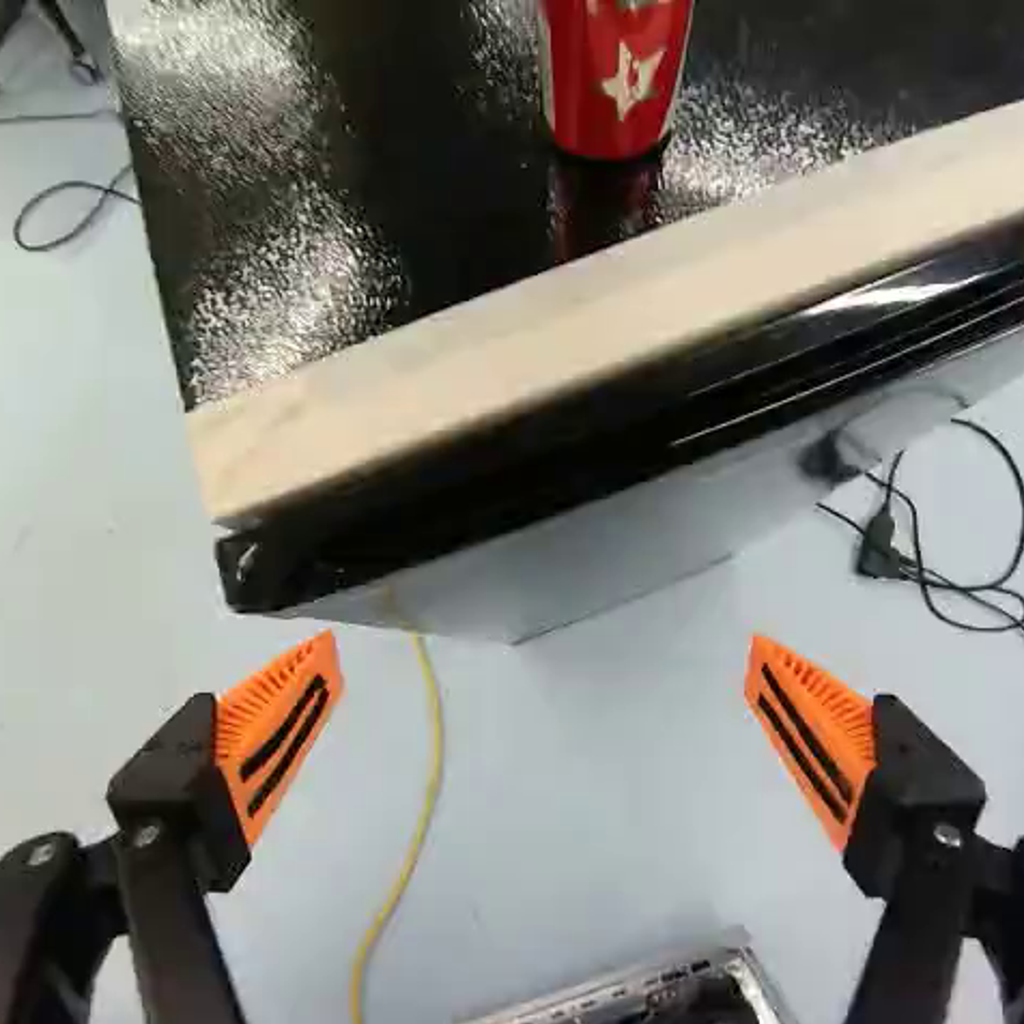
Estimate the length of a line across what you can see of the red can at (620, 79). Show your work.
Physical size ≈ 5.4 cm
Edge pixels: (543, 79), (678, 79)
Apparent size = 678 - 543 = 135 px
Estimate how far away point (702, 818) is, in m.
0.881
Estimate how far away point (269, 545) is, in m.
0.206
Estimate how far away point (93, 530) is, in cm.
105.7
